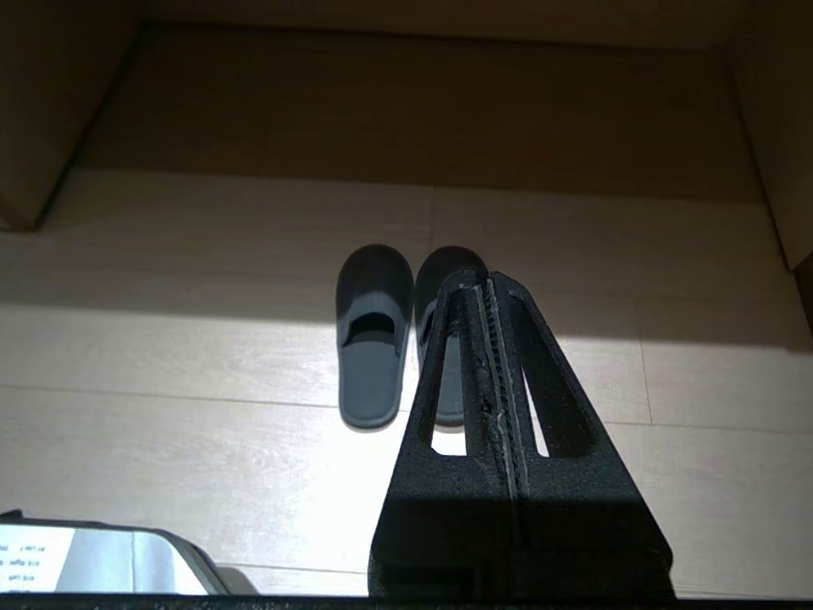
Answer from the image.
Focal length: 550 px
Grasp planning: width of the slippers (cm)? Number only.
9.8
